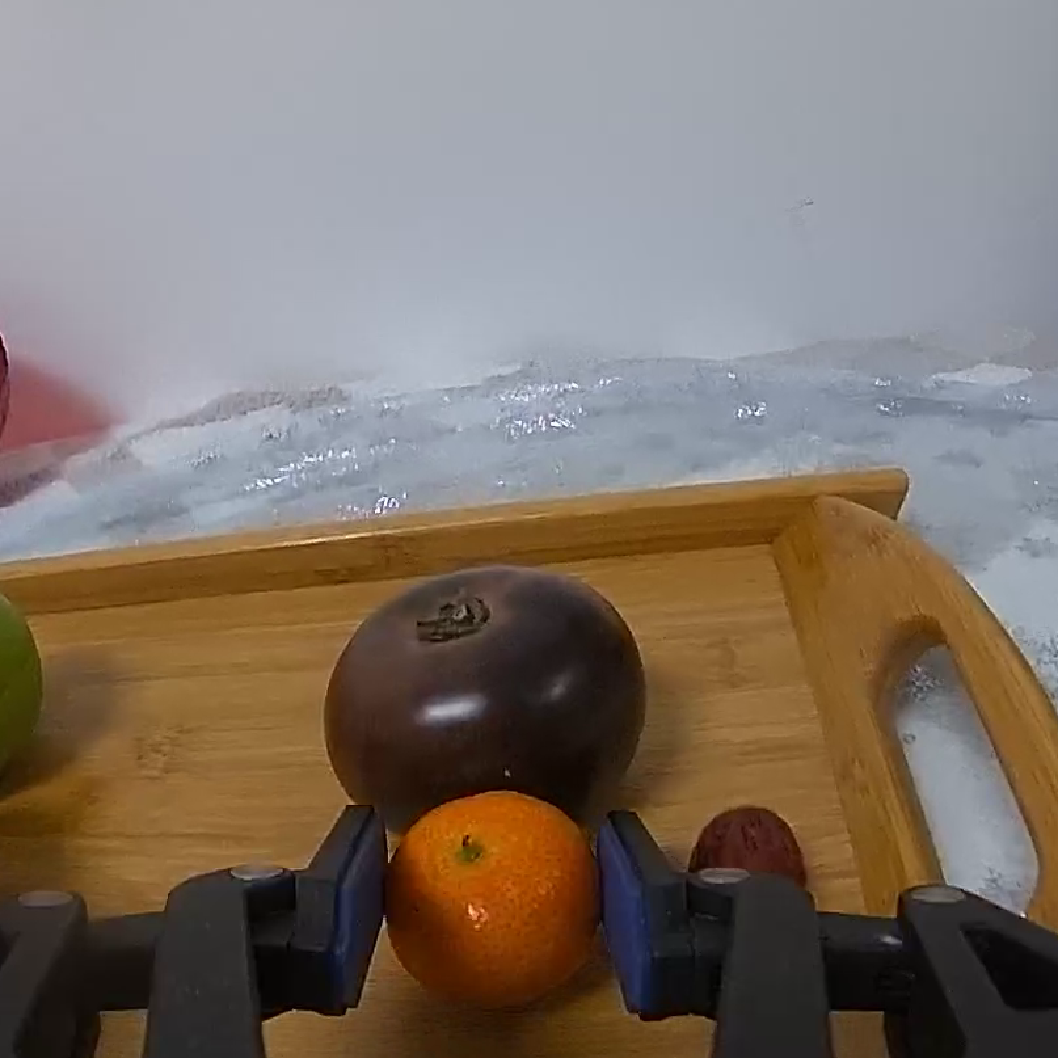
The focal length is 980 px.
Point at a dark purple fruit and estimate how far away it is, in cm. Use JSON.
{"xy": [487, 695], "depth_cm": 18.3}
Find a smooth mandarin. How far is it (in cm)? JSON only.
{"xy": [493, 894], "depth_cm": 13.1}
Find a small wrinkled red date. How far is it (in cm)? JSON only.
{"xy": [745, 842], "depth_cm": 16.9}
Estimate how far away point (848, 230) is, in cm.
53.7
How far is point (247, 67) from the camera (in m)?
0.507
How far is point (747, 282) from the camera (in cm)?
55.9
